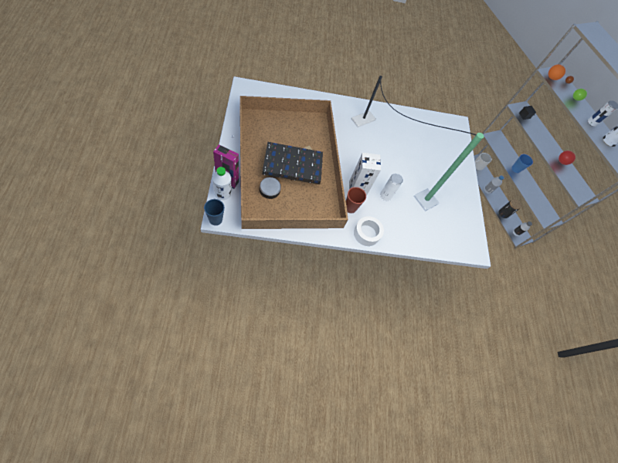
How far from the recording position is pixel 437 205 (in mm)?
1658

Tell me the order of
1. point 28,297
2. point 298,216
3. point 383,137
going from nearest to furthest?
point 298,216 < point 383,137 < point 28,297

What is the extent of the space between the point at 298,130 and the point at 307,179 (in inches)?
11.42

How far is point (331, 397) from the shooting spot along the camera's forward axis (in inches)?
78.41

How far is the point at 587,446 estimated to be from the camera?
208.6 cm

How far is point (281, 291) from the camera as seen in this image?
7.199ft

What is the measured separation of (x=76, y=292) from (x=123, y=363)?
46.1 cm

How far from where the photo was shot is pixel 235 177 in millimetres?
1476

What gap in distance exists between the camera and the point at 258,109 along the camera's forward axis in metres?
1.727

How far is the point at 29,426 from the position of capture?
1738 millimetres

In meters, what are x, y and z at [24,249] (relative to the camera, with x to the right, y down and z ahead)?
(-1.522, 0.097, 2.071)

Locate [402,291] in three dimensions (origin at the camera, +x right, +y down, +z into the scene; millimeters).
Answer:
(560, 357, 2312)

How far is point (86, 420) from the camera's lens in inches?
70.09

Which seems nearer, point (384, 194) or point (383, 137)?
point (384, 194)

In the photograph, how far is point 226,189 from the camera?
1449mm

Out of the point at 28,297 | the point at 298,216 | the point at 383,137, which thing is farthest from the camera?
the point at 28,297

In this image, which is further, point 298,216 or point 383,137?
point 383,137

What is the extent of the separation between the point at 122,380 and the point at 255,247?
95.1 centimetres

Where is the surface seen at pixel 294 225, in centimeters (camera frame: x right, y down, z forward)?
(-5.4, -2.2, 147.7)

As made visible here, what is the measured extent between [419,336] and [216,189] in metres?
1.446

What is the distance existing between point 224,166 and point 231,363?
108.0 centimetres

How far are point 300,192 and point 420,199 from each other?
510mm
